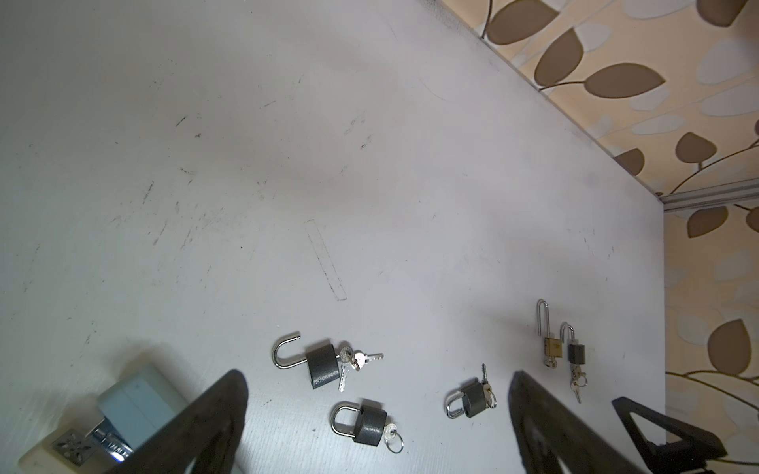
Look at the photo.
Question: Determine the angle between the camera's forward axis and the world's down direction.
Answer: Approx. 27 degrees.

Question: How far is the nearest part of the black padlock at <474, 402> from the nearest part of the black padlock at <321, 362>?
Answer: Approx. 169 mm.

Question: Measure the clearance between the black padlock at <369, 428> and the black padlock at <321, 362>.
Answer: Approx. 42 mm.

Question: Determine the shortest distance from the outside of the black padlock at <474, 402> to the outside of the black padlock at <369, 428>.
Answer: Approx. 112 mm.

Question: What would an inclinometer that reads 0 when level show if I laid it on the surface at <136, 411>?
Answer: Approx. 6 degrees.

